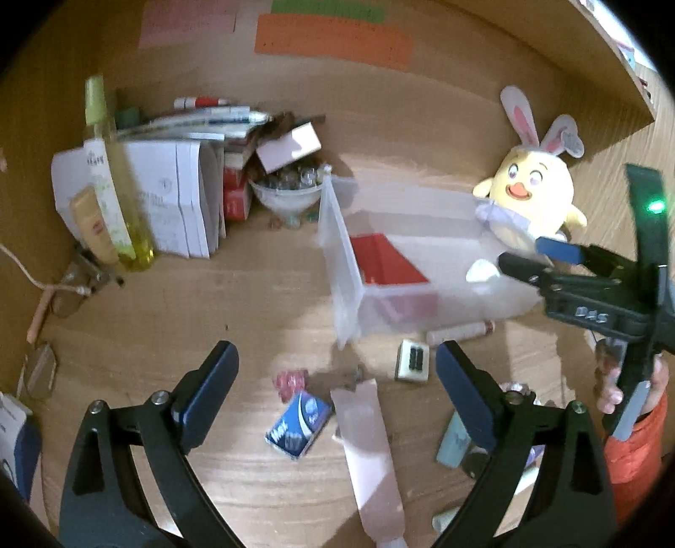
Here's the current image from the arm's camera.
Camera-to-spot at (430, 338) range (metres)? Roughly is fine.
~0.22m.
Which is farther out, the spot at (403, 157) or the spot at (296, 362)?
The spot at (403, 157).
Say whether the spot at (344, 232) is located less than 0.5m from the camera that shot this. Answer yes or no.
Yes.
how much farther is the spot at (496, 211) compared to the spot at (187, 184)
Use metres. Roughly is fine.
~0.13m.
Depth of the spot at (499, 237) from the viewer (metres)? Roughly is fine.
~0.32m.
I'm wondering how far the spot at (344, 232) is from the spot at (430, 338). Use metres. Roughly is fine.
~0.12m.
